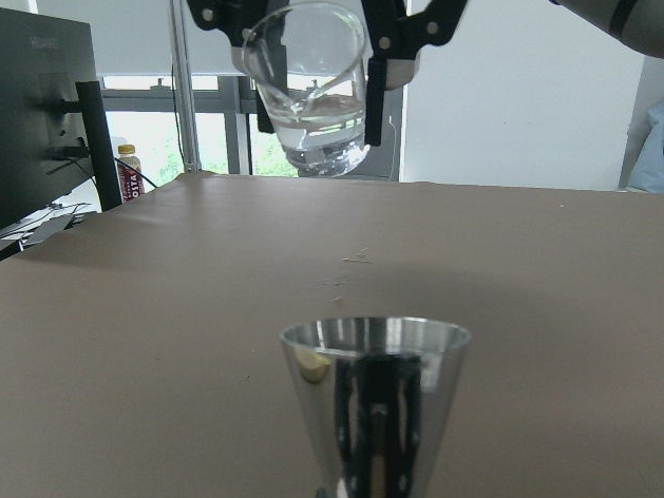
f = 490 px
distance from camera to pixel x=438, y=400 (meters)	0.114
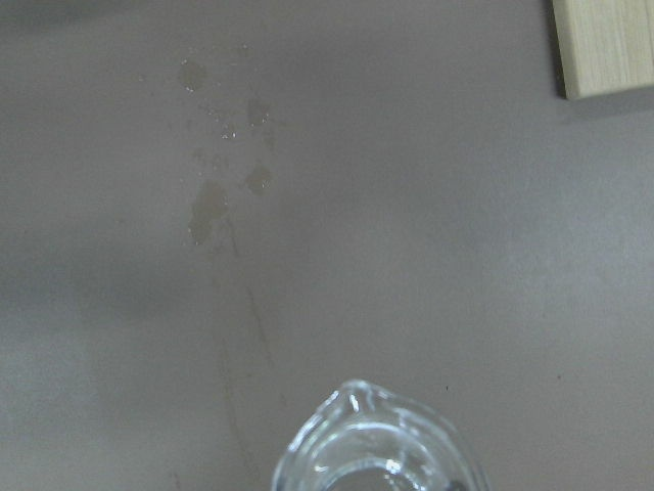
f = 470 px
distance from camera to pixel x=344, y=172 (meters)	0.376
